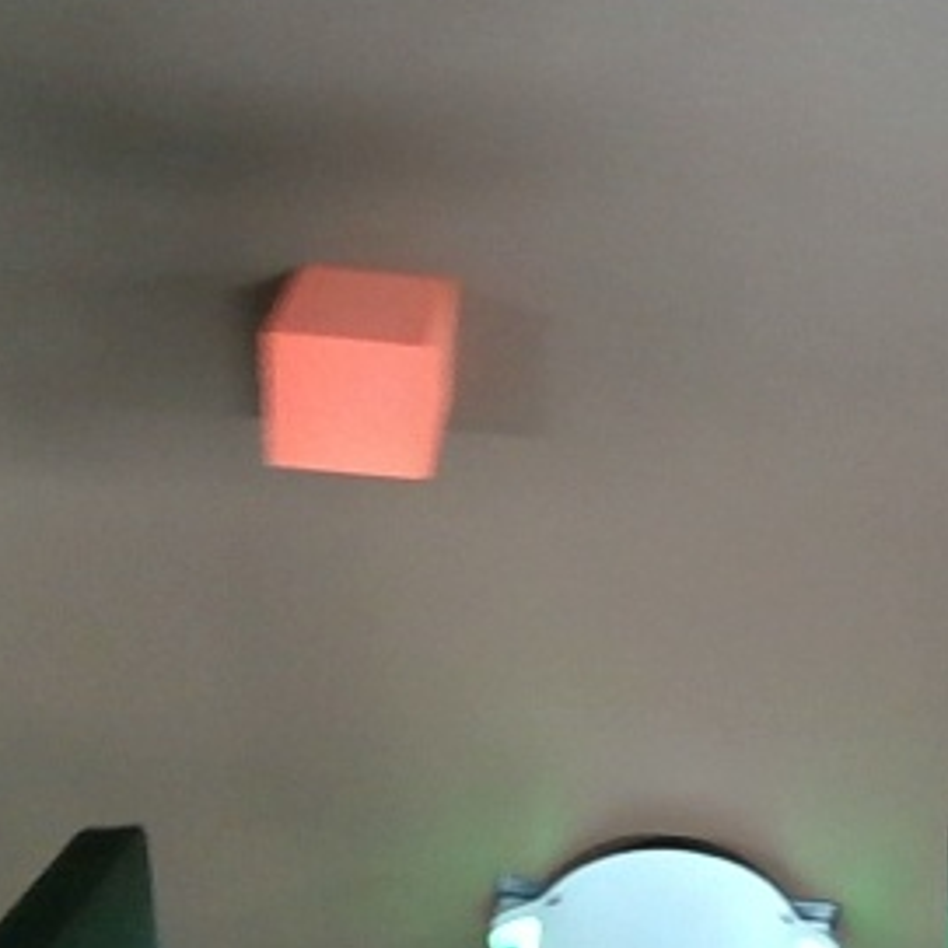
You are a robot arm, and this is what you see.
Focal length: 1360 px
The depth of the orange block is 51.4 cm.
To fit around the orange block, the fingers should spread 7.3 cm.
